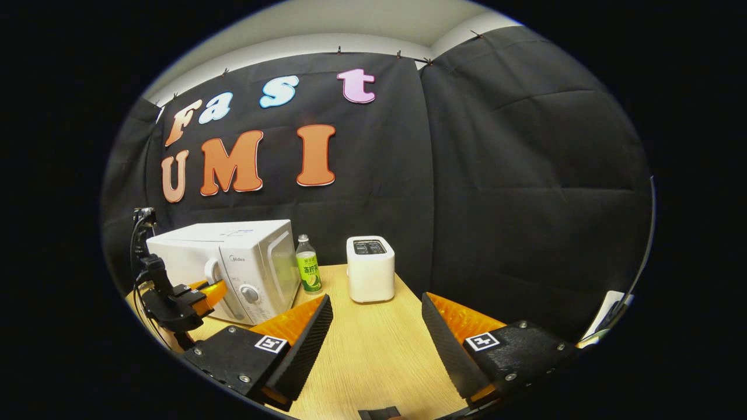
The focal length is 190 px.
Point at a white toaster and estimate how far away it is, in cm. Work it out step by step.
Pixel: (370, 269)
Endpoints: (346, 269), (394, 269)
Apparent size = 394 − 346 = 48 px
True size ≈ 12.2 cm
Depth = focal length × true size ÷ apparent size = 190 × 12.2 ÷ 48 = 48.3 cm
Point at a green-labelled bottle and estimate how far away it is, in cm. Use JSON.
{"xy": [307, 265], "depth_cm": 50.1}
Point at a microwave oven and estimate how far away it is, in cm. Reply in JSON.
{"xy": [234, 262], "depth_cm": 26.9}
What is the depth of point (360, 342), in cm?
29.7
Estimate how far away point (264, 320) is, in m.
0.292
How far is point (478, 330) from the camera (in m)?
0.079
